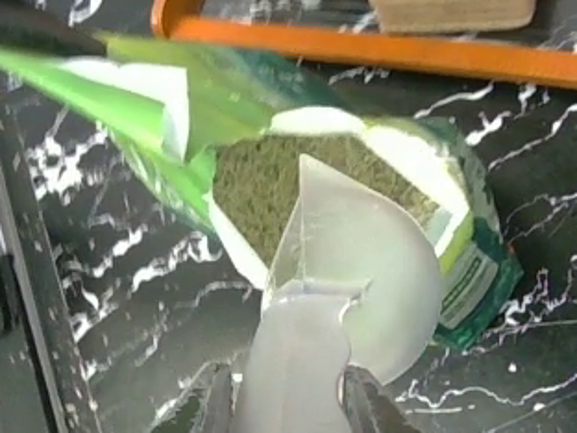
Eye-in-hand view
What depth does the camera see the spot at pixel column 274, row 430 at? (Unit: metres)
It's 0.130 metres away.

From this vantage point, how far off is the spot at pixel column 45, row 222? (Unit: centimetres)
I'd say 61.7 centimetres.

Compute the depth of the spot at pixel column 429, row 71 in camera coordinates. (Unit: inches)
About 19.3 inches from the camera.

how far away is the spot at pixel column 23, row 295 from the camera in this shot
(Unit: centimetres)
I'd say 60.2 centimetres.

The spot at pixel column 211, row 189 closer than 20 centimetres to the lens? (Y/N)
N.

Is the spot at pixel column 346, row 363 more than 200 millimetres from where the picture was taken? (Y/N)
N.

